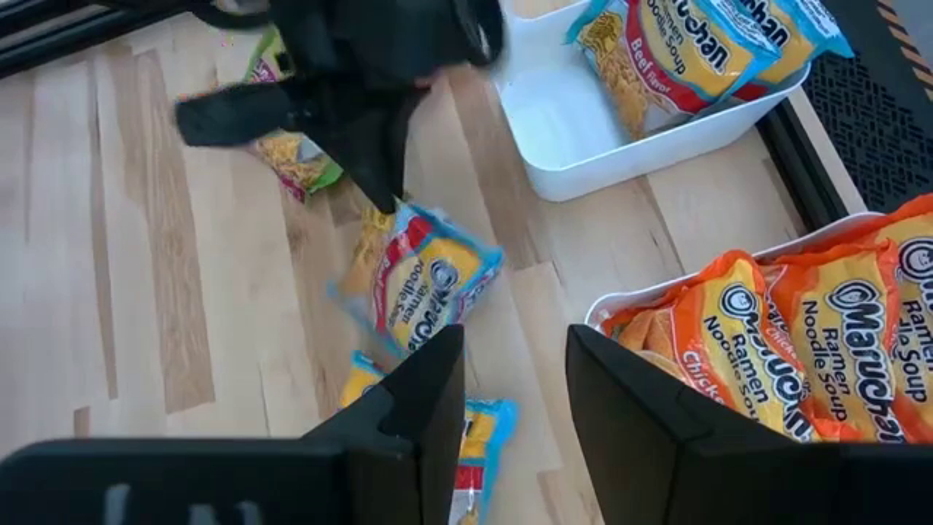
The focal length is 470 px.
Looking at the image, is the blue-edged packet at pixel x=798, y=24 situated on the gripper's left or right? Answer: Right.
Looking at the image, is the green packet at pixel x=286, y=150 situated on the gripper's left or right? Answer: Left.
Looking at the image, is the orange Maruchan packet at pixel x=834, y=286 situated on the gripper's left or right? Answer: Right.
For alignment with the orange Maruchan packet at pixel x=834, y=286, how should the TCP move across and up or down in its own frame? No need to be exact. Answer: You'd move 19 cm right and 5 cm down.
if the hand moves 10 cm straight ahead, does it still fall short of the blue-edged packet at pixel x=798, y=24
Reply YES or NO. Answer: YES
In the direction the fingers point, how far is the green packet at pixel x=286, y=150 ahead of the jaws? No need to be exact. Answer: 31 cm.
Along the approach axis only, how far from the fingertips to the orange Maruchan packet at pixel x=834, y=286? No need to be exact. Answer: 15 cm from the fingertips.
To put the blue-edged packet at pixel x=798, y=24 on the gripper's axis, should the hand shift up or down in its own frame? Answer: It's up in the gripper's frame.
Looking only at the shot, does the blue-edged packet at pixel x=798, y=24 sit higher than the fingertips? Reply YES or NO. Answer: YES.
